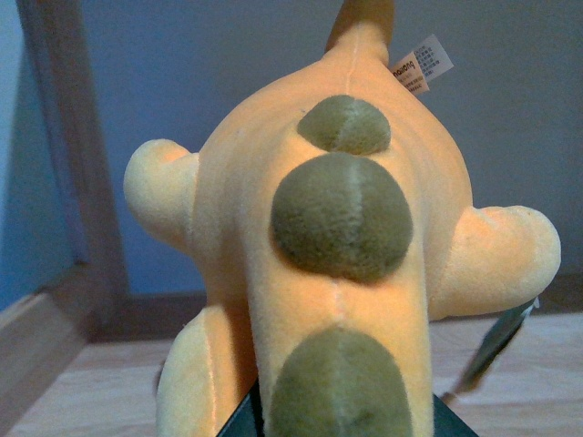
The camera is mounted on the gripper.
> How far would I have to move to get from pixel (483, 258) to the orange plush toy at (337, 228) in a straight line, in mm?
91 millimetres
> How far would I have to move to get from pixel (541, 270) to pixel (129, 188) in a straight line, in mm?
158 millimetres
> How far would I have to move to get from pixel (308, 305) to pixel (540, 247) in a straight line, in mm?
111 millimetres
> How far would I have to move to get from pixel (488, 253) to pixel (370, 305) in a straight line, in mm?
86 millimetres
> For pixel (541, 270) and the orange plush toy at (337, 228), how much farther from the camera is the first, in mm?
70 millimetres
